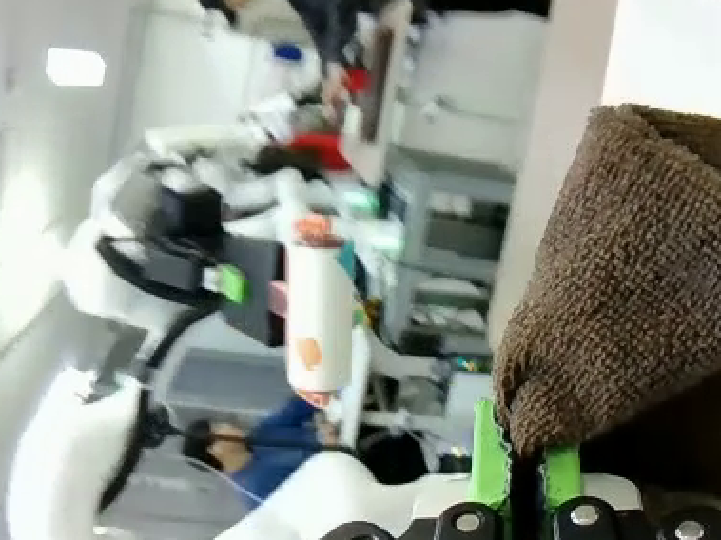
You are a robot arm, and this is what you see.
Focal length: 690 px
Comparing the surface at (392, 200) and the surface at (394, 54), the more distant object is the surface at (392, 200).
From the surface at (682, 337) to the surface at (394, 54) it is 6.5 feet.
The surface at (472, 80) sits 12.1 feet from the camera.
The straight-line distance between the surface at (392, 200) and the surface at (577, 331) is 7.6 feet.
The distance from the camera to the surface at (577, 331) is 0.4 feet.
